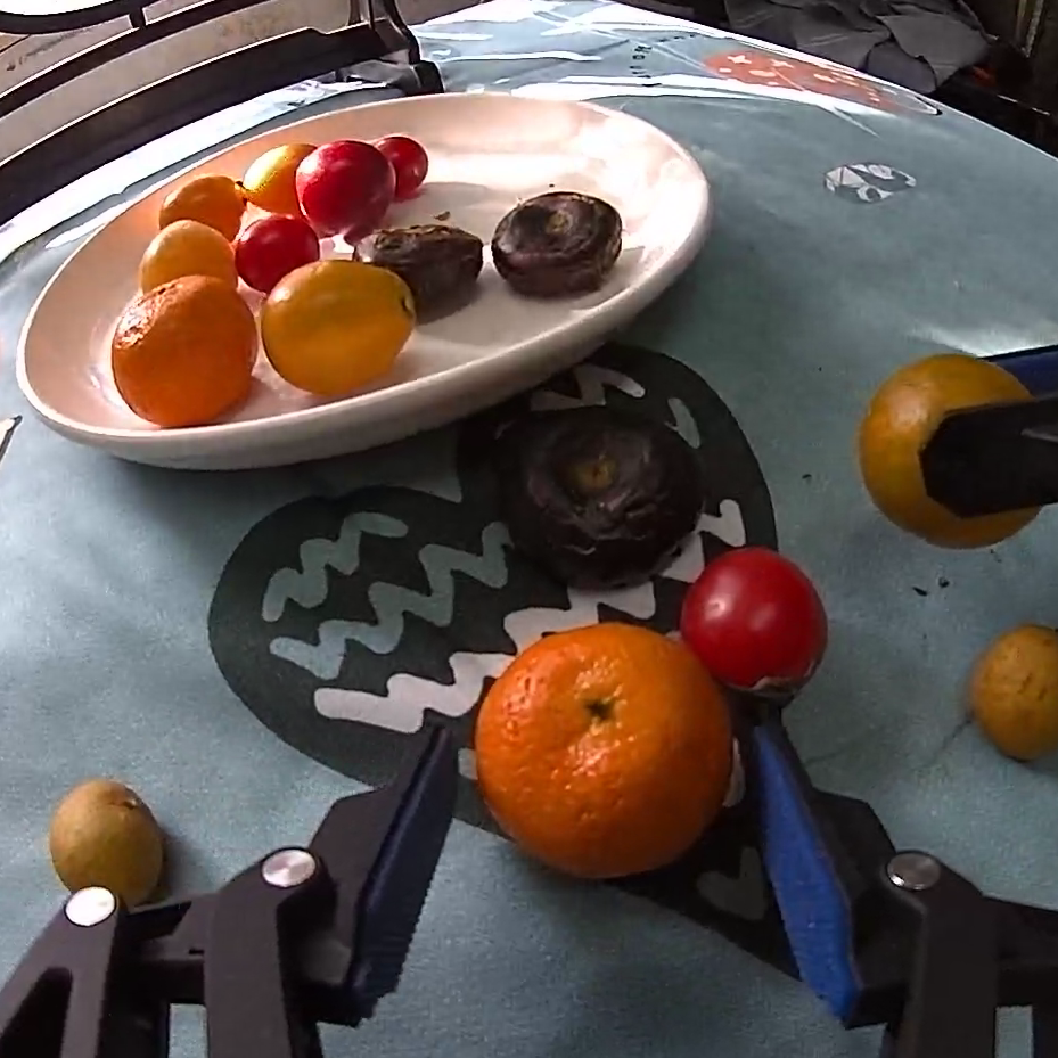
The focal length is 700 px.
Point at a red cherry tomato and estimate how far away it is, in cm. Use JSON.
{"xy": [754, 622], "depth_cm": 12.6}
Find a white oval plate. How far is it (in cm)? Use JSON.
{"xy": [494, 149], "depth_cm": 29.0}
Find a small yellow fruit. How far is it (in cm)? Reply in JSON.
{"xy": [1026, 689], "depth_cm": 12.0}
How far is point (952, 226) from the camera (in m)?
0.261
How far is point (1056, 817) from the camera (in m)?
0.122
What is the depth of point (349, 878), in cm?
7.4
